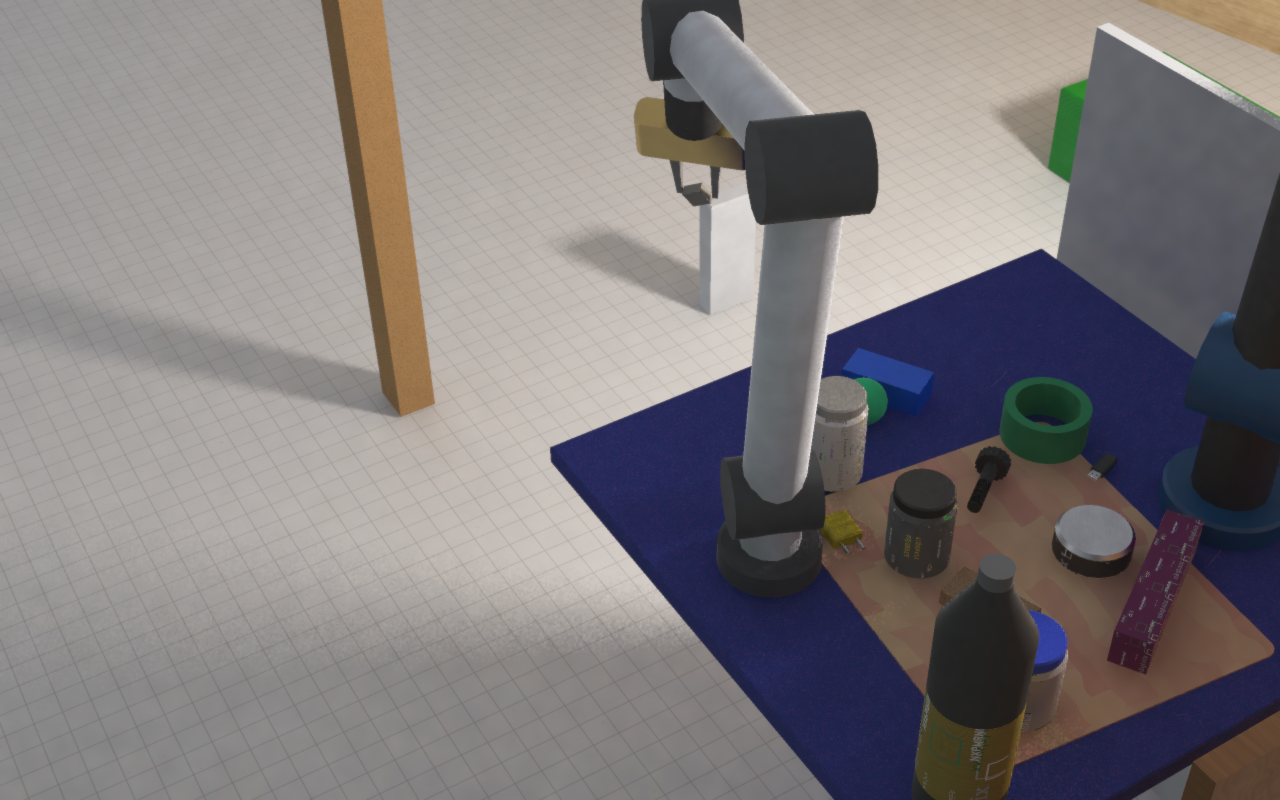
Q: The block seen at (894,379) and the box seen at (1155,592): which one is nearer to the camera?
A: box
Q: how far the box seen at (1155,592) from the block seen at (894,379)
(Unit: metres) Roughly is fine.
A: 0.4
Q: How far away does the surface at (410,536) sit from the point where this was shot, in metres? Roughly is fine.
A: 3.0
